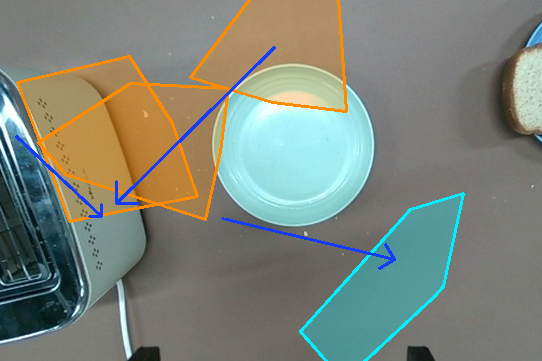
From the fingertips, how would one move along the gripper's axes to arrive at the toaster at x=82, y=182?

left: 21.1 centimetres, up: 5.6 centimetres, forward: 24.2 centimetres

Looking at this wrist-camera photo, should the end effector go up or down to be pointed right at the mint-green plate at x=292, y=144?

up

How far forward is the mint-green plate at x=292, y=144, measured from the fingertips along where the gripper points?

~37.6 centimetres

